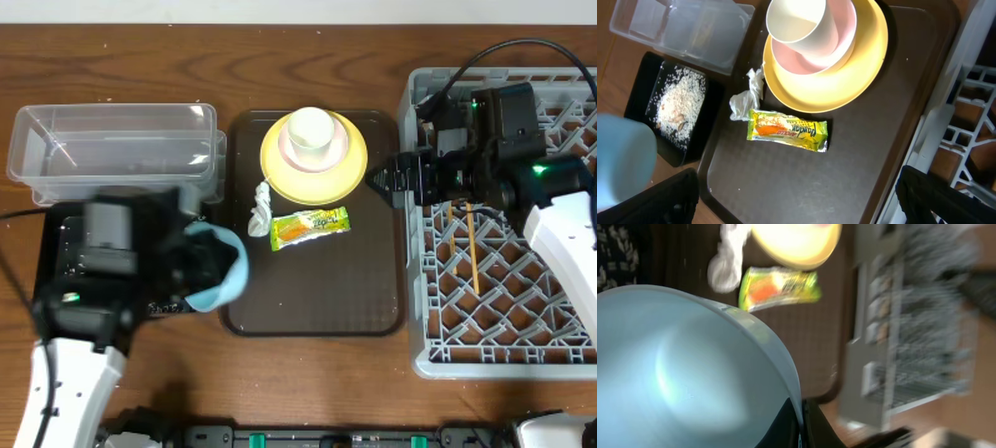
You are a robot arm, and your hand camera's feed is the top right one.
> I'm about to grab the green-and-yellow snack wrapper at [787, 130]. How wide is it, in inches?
1.7
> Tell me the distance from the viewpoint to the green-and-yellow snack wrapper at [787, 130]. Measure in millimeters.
303
